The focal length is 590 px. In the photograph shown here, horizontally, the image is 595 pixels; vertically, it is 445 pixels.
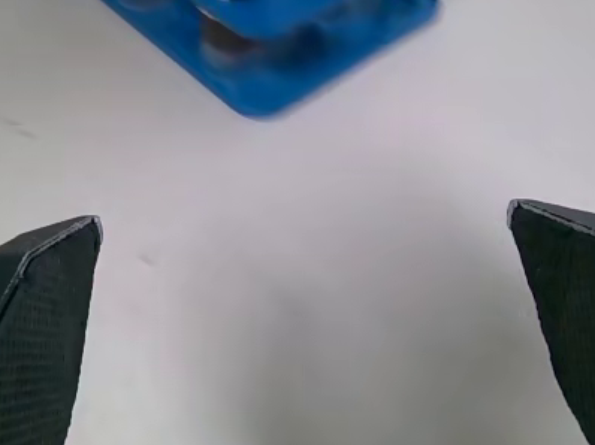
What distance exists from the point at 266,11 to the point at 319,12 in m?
0.02

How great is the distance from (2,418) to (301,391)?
11.3 cm

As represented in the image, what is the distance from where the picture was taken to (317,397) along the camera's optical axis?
166 mm

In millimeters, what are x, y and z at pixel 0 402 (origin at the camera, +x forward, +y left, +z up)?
(62, 32, -20)

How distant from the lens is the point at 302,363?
0.564 ft

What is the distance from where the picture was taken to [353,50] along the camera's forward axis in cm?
26.8

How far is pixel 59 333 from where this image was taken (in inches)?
3.13

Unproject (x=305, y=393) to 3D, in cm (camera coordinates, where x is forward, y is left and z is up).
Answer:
(16.7, -0.2, -4.7)

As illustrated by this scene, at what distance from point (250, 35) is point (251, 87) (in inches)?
1.29

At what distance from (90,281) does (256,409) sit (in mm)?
85

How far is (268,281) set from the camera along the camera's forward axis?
18.9 centimetres

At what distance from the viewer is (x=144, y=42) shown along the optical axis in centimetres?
27.1

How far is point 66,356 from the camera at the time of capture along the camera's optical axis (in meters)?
0.08

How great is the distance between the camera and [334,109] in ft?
0.81

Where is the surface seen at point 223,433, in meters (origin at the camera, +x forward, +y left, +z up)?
(0.160, 0.020, -0.057)

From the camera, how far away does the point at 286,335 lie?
177 mm
